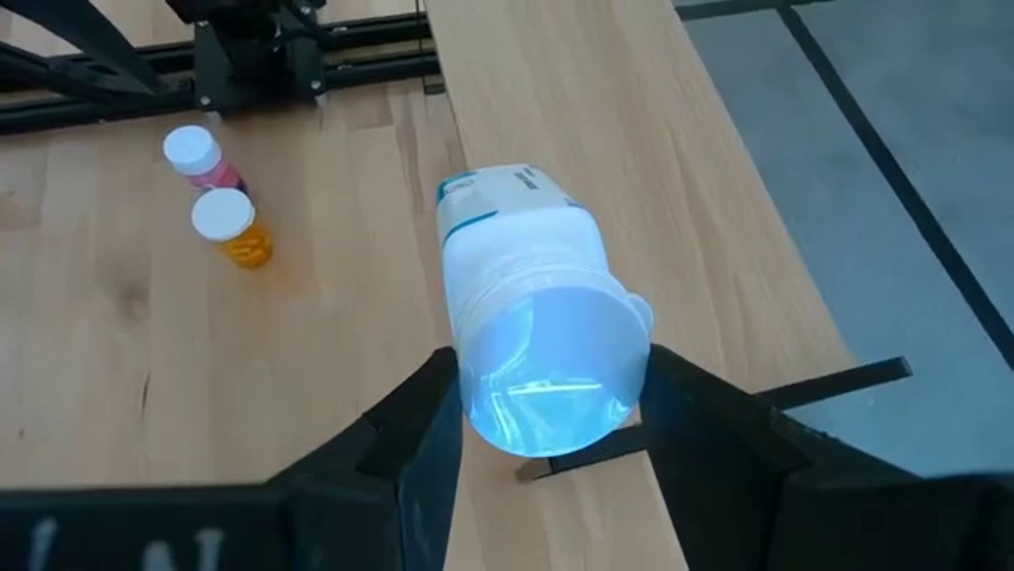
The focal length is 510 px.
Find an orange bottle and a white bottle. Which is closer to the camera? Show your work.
Orange bottle: at (224, 214), depth ≈ 40.3 cm
White bottle: at (550, 325), depth ≈ 8.6 cm
Depths: 8.6 < 40.3
Answer: white bottle
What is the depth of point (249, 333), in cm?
43.3
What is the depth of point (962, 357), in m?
1.24
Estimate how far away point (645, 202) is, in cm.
33.0
